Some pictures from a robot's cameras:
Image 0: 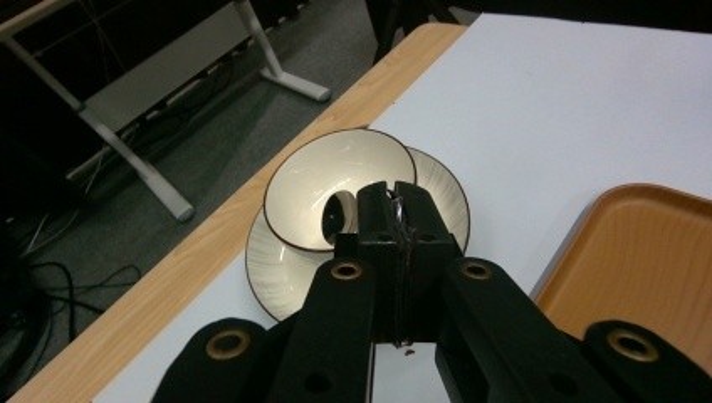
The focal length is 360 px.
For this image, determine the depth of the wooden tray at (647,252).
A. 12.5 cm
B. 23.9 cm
B
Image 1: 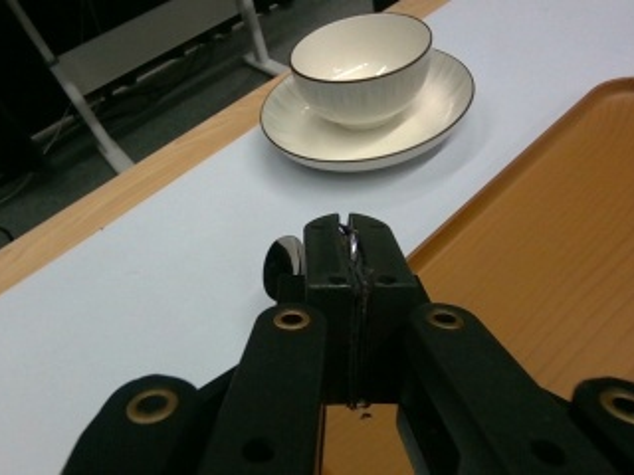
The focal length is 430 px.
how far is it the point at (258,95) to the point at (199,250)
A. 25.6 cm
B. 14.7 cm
A
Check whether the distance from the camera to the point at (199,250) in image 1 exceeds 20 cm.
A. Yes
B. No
A
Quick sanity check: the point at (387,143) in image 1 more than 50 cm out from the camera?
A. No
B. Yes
A
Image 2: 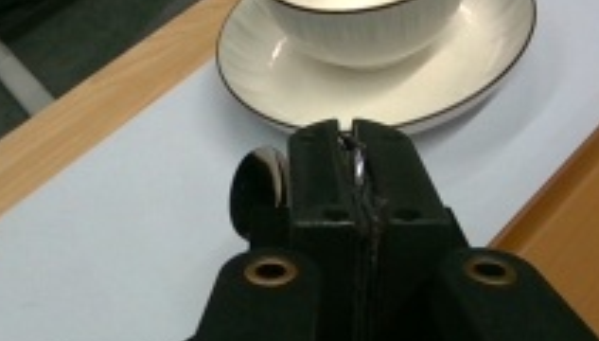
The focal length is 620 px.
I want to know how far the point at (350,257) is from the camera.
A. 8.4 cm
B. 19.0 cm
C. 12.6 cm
A
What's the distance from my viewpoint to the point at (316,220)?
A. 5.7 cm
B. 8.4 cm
B
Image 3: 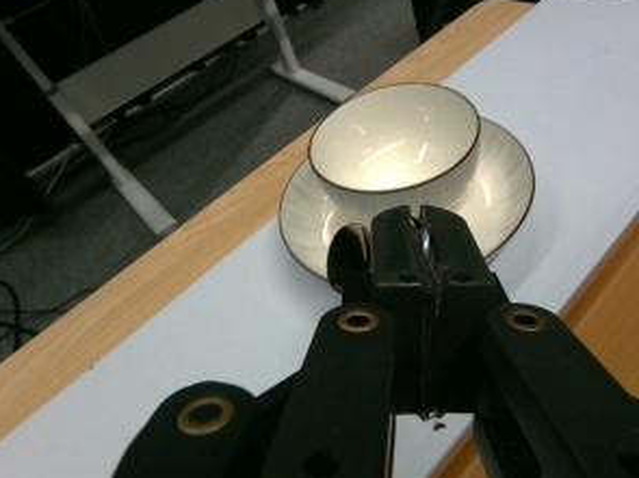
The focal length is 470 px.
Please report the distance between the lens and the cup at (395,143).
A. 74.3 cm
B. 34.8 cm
B
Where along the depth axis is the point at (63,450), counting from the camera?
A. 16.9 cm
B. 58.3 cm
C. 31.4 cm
C
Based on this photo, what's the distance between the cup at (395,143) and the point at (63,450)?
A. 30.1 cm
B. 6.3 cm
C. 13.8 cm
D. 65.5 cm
A
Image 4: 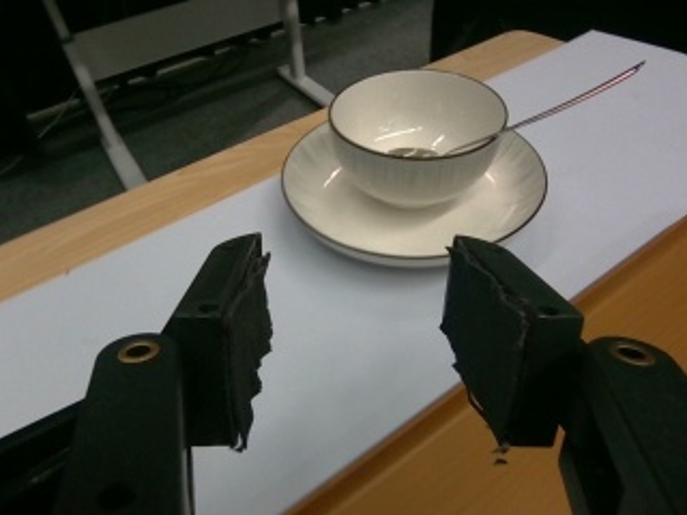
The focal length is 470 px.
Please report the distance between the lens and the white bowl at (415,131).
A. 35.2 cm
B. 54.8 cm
A
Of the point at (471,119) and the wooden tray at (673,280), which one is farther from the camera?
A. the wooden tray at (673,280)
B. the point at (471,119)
B
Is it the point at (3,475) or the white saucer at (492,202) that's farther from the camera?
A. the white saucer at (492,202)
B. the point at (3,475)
A
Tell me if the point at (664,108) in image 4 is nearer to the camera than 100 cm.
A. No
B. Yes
B
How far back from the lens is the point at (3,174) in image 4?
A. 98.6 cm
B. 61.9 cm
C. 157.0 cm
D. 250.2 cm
C
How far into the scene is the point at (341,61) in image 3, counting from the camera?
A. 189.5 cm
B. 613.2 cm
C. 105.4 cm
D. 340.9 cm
A
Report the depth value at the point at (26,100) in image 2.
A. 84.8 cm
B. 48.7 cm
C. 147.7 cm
C
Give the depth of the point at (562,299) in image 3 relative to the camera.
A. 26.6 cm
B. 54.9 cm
A
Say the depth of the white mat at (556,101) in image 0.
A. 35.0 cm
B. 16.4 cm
A
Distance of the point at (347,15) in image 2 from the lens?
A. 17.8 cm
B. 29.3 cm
B
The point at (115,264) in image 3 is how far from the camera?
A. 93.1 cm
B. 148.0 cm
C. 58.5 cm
B
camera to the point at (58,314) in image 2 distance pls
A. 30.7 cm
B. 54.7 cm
A
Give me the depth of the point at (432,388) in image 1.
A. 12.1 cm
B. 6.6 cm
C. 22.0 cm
B
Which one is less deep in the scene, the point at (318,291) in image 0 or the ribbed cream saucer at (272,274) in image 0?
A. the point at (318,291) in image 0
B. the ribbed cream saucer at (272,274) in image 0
A
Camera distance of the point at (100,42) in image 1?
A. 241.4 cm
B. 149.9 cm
B
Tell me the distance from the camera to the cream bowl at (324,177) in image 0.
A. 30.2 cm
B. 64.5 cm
A
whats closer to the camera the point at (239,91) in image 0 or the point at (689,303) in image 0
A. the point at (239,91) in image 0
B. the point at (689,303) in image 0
B
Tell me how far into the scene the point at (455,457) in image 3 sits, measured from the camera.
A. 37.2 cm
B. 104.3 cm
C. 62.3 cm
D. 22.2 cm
D
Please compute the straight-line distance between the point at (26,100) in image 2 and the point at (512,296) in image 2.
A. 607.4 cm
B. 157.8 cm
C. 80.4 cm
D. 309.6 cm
B
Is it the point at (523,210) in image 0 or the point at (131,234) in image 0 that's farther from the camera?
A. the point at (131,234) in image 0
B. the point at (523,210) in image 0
A
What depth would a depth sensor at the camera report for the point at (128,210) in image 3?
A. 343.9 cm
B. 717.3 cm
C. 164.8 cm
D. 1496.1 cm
C
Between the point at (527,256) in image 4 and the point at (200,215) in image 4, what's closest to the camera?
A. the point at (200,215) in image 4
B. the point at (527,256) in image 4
B
